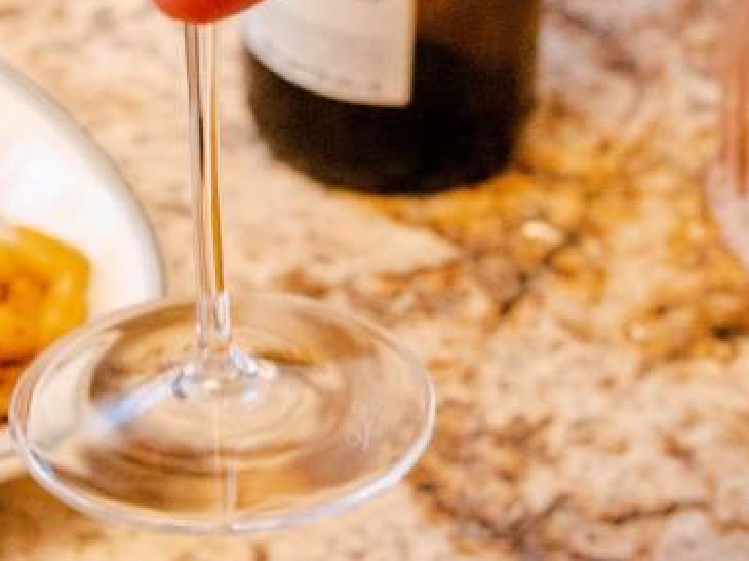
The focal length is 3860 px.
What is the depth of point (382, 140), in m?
0.935
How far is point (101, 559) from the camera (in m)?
0.833
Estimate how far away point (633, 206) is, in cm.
95.4
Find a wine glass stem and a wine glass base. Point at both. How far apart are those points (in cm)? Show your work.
Wine glass stem: pixel (208, 218), depth: about 78.2 cm
Wine glass base: pixel (222, 422), depth: about 81.1 cm
Offset in the image plane: about 4.1 cm
Depth offset = 81.1 - 78.2 = 2.9 cm
Distance = sqrt(offset in the image plane^2 + depth offset^2) = sqrt(4.1^2 + 2.9^2) = 5.0 cm
